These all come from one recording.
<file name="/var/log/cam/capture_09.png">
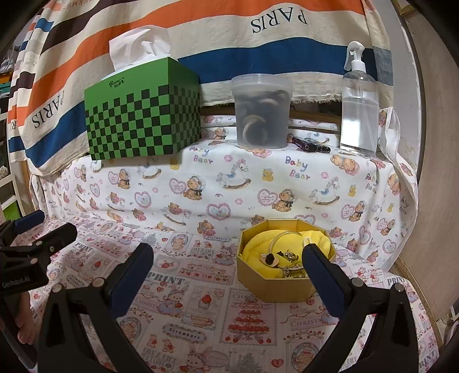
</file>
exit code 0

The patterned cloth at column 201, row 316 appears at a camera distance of 5.8 inches.
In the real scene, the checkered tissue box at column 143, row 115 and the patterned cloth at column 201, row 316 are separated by 9.7 inches, point to point.
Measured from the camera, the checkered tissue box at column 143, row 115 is 7.6 inches away.
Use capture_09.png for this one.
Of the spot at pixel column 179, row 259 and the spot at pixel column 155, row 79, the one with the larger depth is the spot at pixel column 179, row 259.
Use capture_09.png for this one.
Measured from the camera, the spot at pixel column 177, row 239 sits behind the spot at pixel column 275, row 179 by 1.7 inches.
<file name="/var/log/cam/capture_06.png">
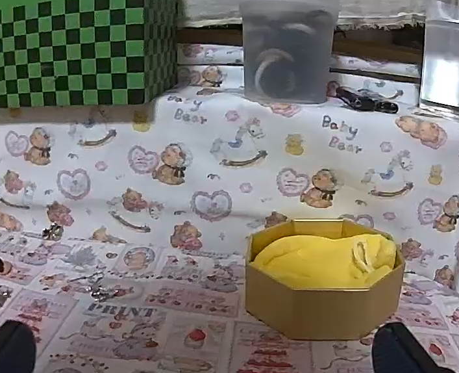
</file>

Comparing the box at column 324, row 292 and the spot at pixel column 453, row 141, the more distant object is the spot at pixel column 453, row 141.
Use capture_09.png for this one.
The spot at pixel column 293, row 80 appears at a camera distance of 9.1 inches.
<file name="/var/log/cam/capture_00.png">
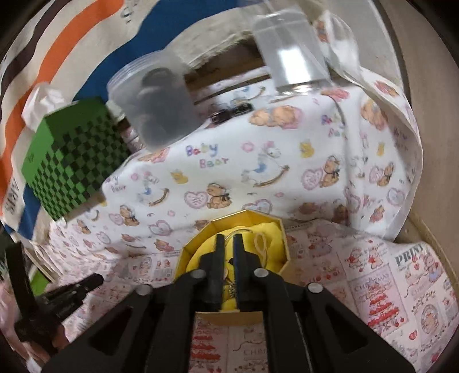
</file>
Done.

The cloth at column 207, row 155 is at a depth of 6.2 inches.
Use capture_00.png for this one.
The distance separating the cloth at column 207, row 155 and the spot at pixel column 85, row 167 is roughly 6.6 inches.
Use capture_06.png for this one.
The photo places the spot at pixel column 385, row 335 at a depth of 3.6 inches.
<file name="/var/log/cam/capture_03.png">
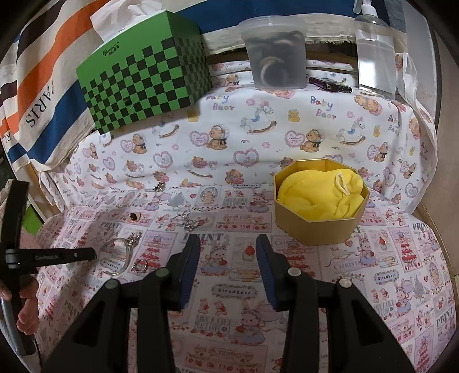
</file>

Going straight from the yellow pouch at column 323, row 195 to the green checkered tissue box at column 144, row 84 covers 10.5 inches.
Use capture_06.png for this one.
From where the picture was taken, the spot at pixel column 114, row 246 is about 14.2 inches away.
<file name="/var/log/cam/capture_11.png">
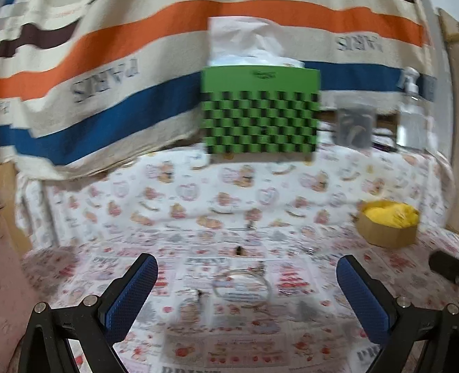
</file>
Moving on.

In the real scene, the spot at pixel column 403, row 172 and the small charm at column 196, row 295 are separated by 16.6 inches, point to point.
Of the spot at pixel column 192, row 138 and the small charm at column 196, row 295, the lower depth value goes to the small charm at column 196, row 295.
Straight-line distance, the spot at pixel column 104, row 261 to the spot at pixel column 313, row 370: 12.4 inches.
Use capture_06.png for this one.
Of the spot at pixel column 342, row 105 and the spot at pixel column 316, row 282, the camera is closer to the spot at pixel column 316, row 282.
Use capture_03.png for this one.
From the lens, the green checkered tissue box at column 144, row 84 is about 6.5 inches away.
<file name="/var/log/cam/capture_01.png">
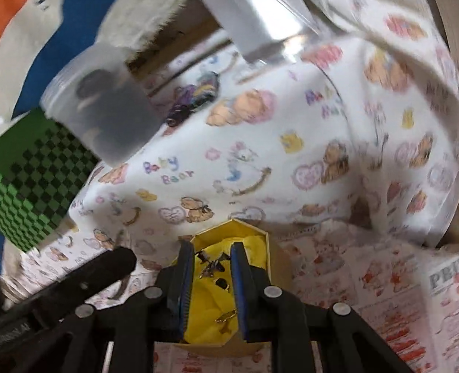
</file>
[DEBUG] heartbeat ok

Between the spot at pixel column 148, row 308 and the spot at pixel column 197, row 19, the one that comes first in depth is the spot at pixel column 148, row 308.
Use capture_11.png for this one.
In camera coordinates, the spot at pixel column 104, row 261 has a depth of 11.0 inches.
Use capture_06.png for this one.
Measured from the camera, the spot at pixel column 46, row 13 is 11.0 inches away.
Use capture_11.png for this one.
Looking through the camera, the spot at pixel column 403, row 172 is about 12.4 inches away.
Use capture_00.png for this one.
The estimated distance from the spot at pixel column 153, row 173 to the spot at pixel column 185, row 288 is 5.5 inches.
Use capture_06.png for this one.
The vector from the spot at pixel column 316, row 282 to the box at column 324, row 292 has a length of 2.3 inches.
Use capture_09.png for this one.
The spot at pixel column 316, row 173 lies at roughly 8.1 inches from the camera.
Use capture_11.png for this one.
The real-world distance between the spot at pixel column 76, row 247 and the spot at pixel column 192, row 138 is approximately 12.1 inches.
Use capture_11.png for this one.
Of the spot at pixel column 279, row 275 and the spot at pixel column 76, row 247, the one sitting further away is the spot at pixel column 76, row 247.
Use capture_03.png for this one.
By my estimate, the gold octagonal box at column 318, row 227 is 6.0 inches from the camera.
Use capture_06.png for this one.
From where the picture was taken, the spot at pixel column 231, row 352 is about 9.4 inches away.
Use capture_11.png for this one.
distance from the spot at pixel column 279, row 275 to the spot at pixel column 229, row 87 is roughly 10.2 inches
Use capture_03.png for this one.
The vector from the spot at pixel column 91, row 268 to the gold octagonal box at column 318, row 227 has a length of 11.9 inches.
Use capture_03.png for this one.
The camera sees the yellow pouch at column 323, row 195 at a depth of 8.2 inches.
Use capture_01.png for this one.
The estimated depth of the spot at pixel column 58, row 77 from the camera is 5.3 inches.
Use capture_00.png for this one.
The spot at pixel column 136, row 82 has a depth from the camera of 5.2 inches.
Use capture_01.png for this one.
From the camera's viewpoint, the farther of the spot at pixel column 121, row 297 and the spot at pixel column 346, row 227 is the spot at pixel column 121, row 297.
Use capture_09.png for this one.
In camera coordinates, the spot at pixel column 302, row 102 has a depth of 9.8 inches.
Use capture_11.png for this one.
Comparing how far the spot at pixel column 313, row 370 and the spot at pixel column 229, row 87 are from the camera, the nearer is the spot at pixel column 313, row 370.
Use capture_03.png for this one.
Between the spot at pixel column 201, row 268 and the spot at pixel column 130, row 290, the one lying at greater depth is the spot at pixel column 201, row 268.
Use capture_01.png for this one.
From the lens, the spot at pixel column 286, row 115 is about 5.5 inches away.
